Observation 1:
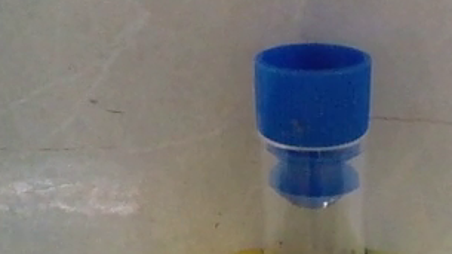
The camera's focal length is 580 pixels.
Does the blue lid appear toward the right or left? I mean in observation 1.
Right

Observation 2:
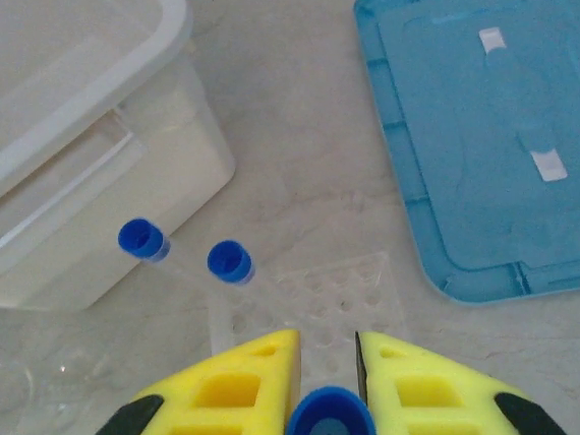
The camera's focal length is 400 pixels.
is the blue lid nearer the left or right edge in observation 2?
Left

